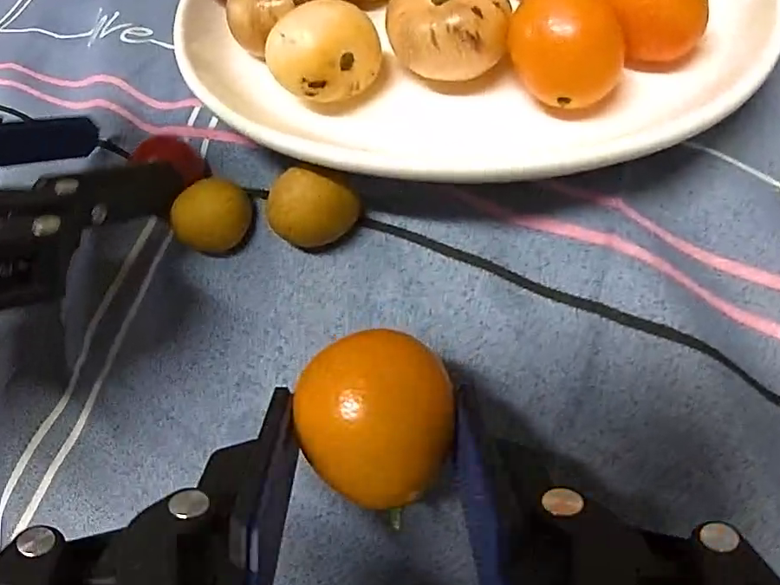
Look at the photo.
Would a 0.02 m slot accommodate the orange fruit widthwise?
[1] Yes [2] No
[2] No
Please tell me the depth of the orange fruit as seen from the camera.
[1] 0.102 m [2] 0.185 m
[1] 0.102 m
